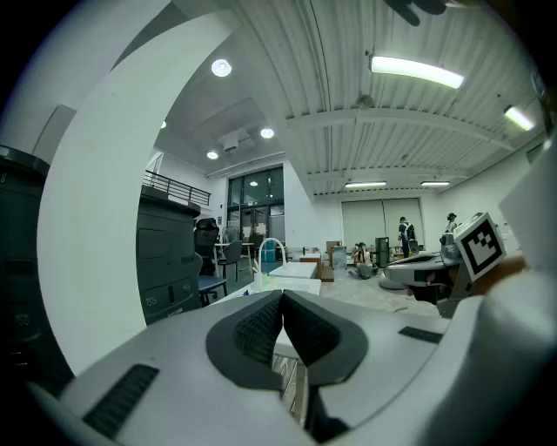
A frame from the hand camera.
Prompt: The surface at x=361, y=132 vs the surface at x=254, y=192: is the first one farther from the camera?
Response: no

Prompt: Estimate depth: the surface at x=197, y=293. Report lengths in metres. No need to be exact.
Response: 0.7m

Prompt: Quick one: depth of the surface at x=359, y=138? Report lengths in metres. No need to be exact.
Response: 1.9m

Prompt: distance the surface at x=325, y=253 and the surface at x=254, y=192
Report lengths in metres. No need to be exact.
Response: 4.2m

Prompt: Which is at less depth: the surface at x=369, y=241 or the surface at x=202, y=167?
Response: the surface at x=369, y=241

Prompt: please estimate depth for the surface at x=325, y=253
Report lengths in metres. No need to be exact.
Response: 4.6m

